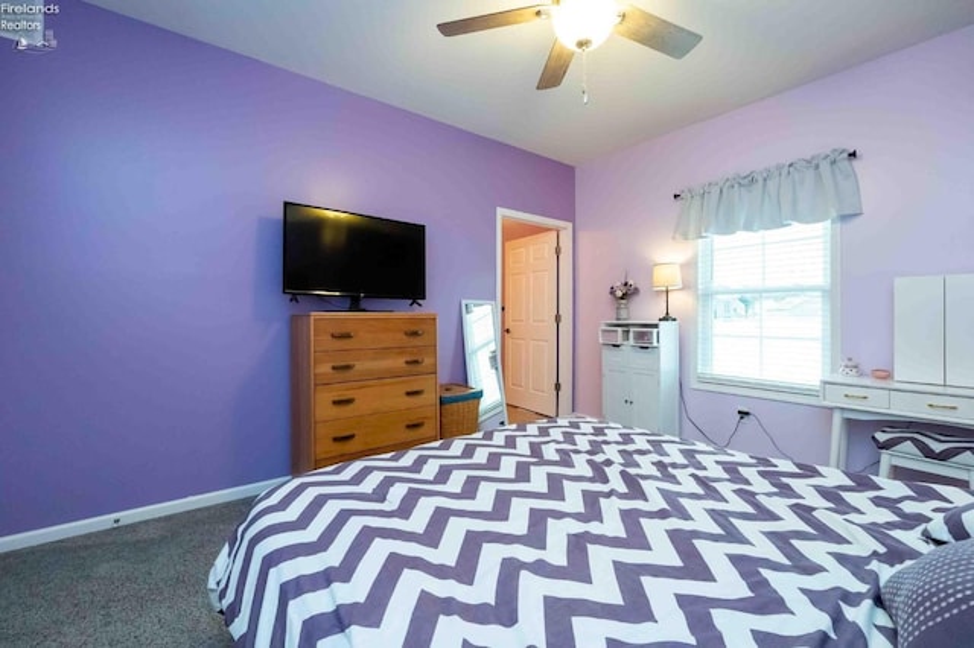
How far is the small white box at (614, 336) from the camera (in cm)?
364.0
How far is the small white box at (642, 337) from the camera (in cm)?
335.7
